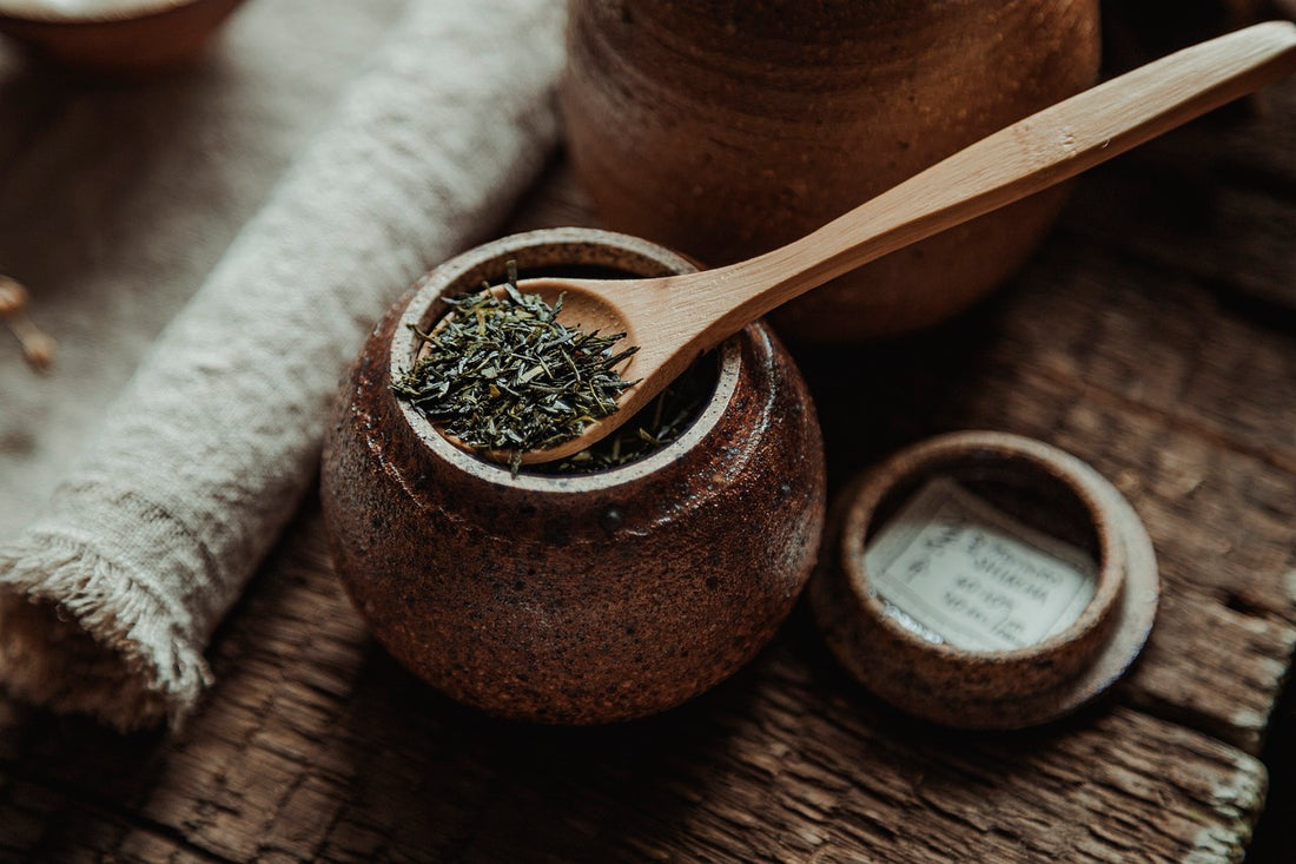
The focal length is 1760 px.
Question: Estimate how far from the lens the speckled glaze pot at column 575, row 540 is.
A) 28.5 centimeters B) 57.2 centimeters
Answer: A

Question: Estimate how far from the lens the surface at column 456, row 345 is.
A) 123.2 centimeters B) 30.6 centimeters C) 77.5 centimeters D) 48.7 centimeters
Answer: B

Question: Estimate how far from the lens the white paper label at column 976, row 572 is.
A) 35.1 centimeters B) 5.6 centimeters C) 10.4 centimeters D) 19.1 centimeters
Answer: A

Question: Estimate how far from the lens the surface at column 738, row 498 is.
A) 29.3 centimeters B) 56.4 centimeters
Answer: A

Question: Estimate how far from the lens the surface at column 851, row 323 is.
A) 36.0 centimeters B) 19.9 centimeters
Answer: A

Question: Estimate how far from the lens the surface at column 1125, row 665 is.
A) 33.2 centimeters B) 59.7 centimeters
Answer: A

